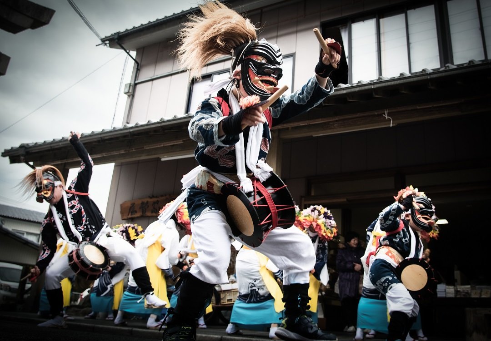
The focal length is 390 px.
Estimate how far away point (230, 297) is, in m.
7.270
